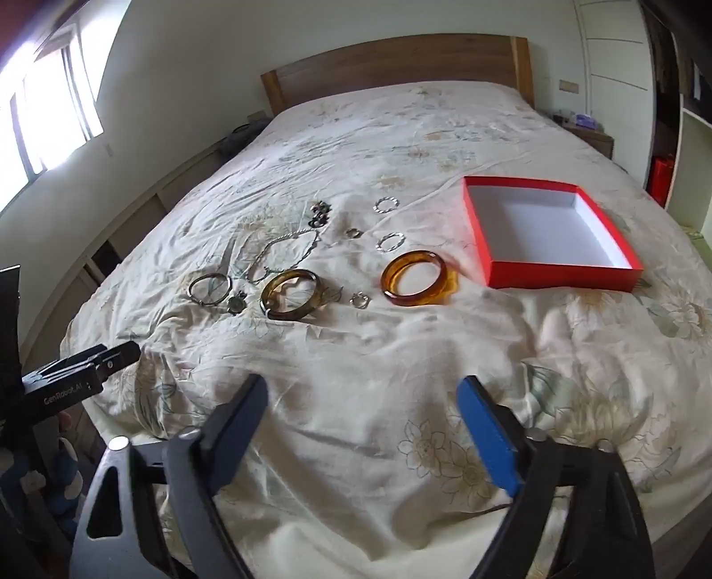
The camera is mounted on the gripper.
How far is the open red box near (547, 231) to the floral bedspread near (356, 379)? 32 cm
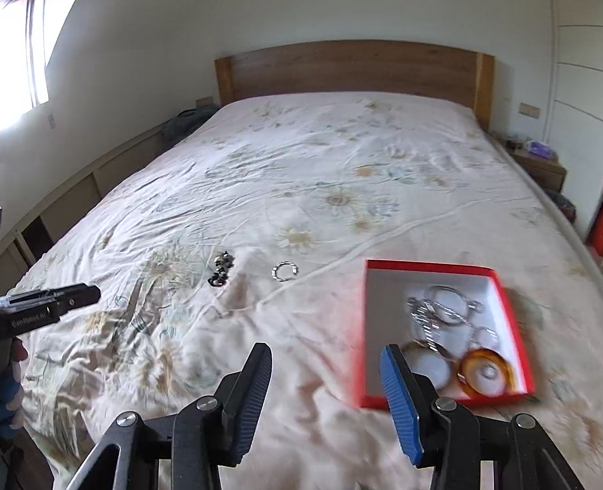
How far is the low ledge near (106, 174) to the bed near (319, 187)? 158 cm
